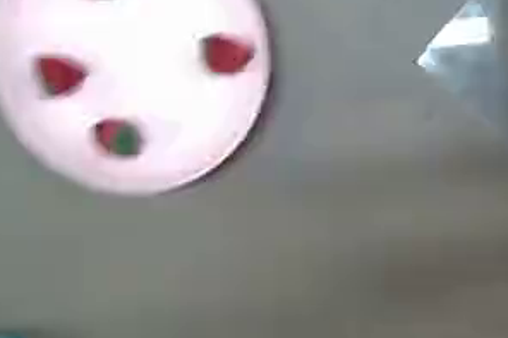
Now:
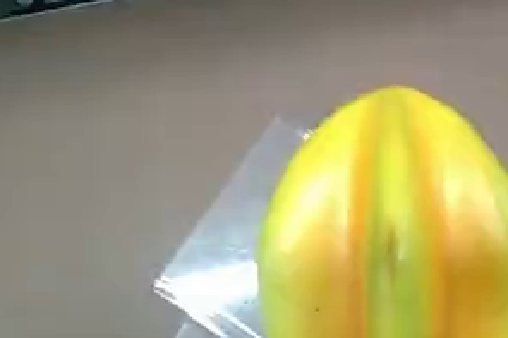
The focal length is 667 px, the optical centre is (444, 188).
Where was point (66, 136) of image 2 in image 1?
out of view
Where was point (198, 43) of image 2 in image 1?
out of view
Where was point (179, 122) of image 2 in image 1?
out of view
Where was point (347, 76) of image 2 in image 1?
out of view
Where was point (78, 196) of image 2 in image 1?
out of view
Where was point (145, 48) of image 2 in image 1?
out of view
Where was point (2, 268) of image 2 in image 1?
out of view
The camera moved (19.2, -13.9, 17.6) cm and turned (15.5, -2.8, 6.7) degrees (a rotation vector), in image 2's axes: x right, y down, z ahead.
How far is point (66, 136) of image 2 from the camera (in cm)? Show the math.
In image 1: out of view, so can't triangulate
Estimated depth ≈ 37.5 cm
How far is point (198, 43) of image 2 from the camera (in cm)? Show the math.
In image 1: out of view, so can't triangulate
Estimated depth ≈ 38.1 cm
